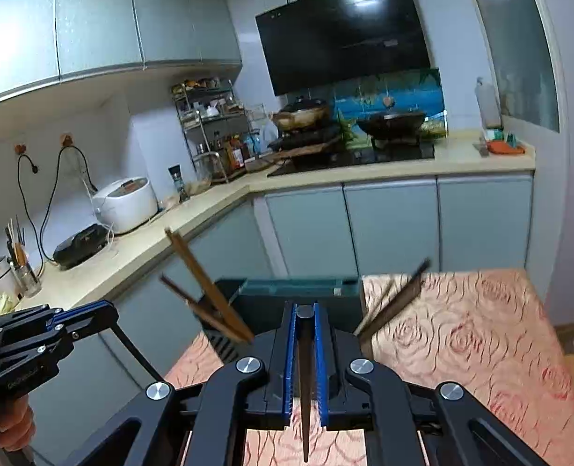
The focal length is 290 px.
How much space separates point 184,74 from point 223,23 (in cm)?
45.5

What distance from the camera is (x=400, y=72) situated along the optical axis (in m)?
1.238

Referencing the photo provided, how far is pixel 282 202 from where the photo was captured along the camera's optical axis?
1.254 m

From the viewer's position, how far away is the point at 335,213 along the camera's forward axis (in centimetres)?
116.3

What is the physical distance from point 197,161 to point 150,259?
80.6 centimetres

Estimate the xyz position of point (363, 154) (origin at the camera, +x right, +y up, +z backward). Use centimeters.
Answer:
(34.3, 35.9, -123.8)

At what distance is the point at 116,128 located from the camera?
119.6 centimetres

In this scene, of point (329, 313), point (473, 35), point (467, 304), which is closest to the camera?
point (329, 313)

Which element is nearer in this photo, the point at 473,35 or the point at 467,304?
the point at 467,304

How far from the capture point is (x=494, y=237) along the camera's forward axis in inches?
35.08

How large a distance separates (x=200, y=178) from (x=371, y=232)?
0.922 m

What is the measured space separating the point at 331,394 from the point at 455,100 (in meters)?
1.566

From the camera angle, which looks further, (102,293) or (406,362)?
(102,293)

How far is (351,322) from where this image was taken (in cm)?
31.2

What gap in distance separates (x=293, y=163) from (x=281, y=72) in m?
0.530

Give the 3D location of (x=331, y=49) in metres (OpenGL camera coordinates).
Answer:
(0.208, 0.927, -1.226)

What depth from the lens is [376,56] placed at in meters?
1.160

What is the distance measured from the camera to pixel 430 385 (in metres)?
0.312

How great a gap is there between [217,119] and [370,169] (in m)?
0.912

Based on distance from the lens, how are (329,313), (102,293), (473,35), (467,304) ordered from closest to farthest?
(329,313) → (467,304) → (102,293) → (473,35)

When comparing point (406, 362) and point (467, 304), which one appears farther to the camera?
point (467, 304)

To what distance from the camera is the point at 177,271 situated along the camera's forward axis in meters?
0.932

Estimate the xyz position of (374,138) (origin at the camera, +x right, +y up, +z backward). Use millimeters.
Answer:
(390, 428, -1206)
